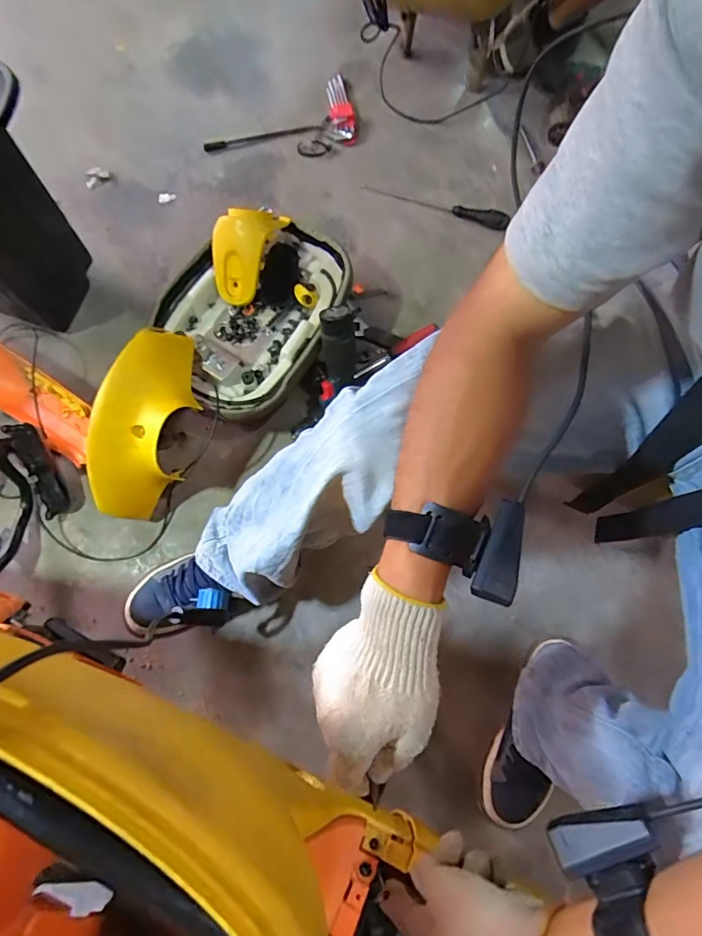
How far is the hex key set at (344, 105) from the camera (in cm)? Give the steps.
Endpoints: (334, 75), (349, 146)
True span ≈ 15.7 cm
Span in pixels = √((349 − 334)² + (146 − 75)²) = 73 px
Focal length ≈ 470 px
Depth = focal length × true span / span in pixels = 470 × 15.7 / 73 = 101.1 cm
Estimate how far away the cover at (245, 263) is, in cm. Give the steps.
Endpoints: (270, 210), (226, 303)
True span ≈ 17.6 cm
Span in pixels = √((270 − 226)² + (303 − 210)²) = 103 px
Depth = focal length × true span / span in pixels = 470 × 17.6 / 103 = 80.3 cm
